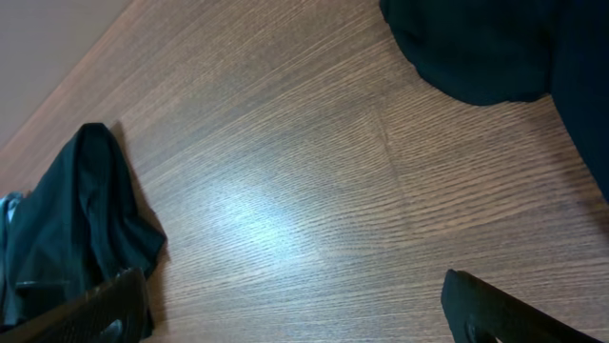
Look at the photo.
> For alignment with the dark cloth at pixel (79, 237), what lateral step should the arm take? No need to be exact.
Close to 264 millimetres to the left.
